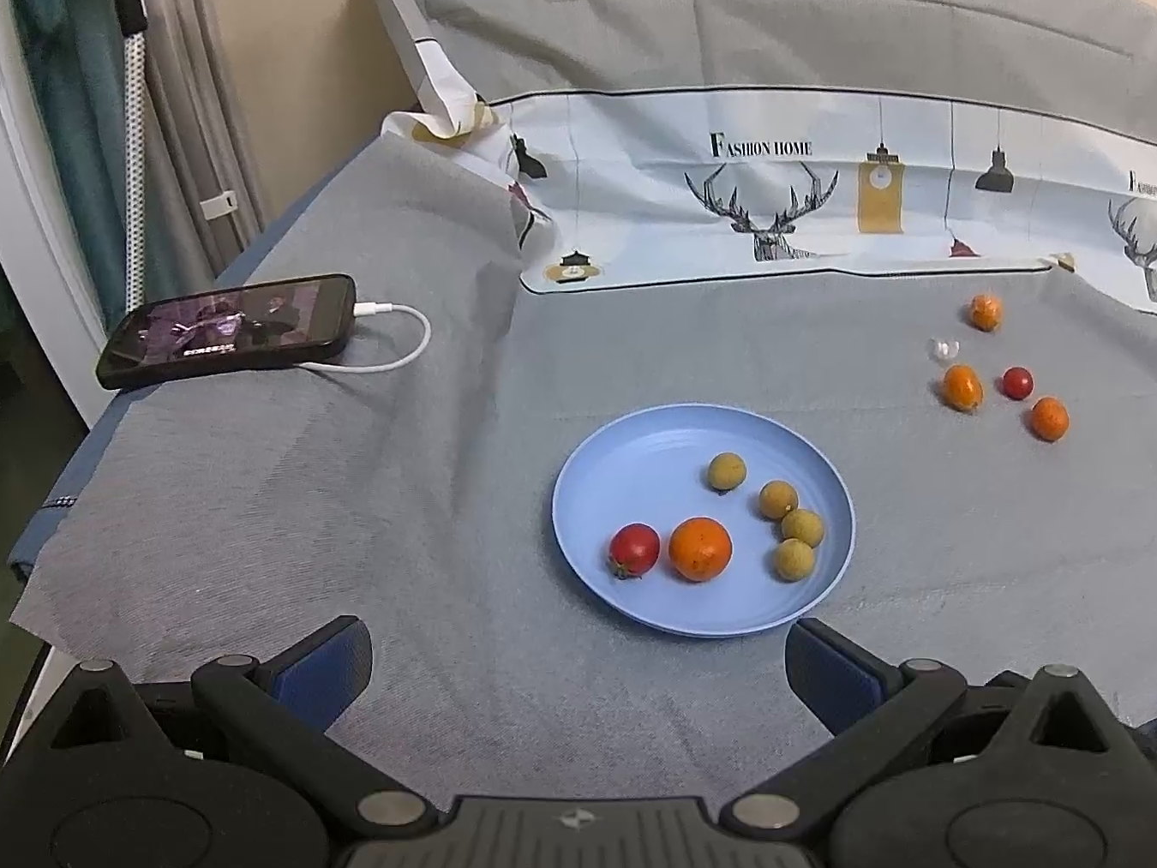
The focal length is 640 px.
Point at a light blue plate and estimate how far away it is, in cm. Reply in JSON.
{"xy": [602, 454], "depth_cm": 46.4}
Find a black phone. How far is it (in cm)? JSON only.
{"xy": [229, 332], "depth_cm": 32.5}
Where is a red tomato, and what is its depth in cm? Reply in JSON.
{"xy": [1017, 383], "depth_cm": 49.9}
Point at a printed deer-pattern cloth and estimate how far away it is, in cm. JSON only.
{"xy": [773, 188], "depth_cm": 70.5}
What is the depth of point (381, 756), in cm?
25.4
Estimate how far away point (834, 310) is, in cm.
61.4
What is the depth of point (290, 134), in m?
0.884
